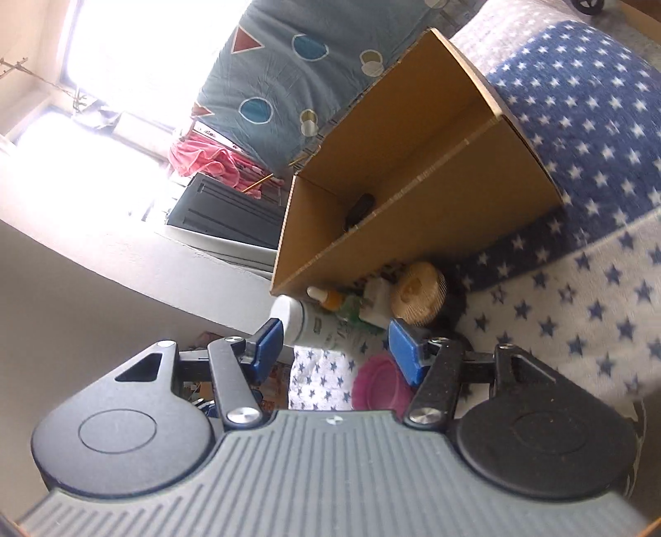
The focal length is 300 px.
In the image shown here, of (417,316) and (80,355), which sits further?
(80,355)

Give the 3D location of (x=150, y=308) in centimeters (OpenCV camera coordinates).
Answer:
(-73.9, 22.8, 107.0)

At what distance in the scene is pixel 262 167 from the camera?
2334mm

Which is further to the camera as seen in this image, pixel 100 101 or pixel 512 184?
pixel 100 101

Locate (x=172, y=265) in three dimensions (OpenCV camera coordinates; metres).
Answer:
(-0.663, 0.057, 1.140)

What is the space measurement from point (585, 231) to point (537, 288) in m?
0.061

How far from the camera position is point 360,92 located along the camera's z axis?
176.0cm

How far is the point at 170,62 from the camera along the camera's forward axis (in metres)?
1.721

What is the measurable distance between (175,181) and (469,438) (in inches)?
98.78

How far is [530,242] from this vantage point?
0.222m

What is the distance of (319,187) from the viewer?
1.687 ft

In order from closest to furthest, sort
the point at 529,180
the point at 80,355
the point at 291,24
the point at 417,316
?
the point at 529,180 < the point at 417,316 < the point at 80,355 < the point at 291,24

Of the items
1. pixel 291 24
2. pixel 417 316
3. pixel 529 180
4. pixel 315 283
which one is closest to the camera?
pixel 529 180

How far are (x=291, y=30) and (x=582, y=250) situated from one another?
6.059ft

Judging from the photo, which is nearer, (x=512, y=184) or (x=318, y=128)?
(x=512, y=184)

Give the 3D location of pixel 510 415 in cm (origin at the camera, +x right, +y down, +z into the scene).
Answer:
(3.7, 3.5, 5.0)

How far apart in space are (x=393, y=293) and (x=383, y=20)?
1747mm

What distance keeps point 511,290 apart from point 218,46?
220.6 cm

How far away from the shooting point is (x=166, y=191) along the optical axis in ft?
6.781

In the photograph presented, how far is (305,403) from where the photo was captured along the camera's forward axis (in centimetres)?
39.8

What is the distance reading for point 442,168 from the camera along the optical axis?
0.648 feet

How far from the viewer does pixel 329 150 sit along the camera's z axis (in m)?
0.453

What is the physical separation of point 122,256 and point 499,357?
4.198ft
